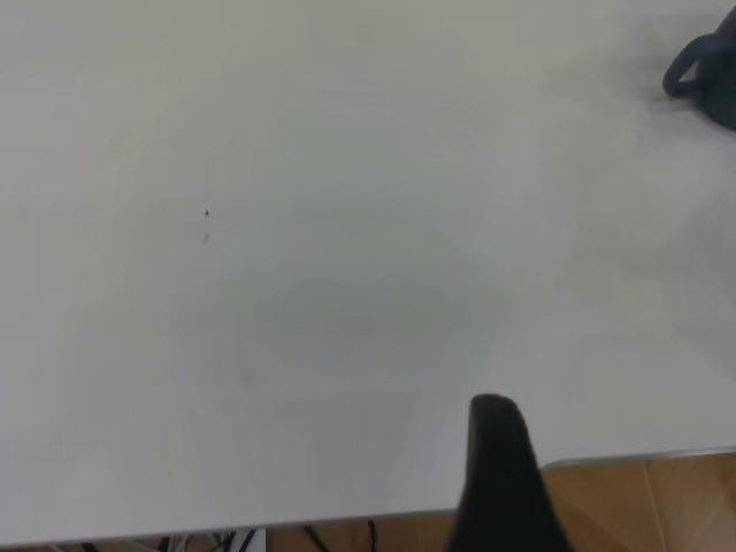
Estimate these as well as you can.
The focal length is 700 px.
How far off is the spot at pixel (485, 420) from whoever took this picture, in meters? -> 0.113m.
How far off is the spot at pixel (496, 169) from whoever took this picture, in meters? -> 0.564m.
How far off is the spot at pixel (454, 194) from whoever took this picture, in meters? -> 0.554m.
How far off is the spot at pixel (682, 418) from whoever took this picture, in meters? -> 0.477m.
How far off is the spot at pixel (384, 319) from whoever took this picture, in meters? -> 0.509m.
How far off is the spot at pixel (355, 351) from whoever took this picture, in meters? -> 0.499m.
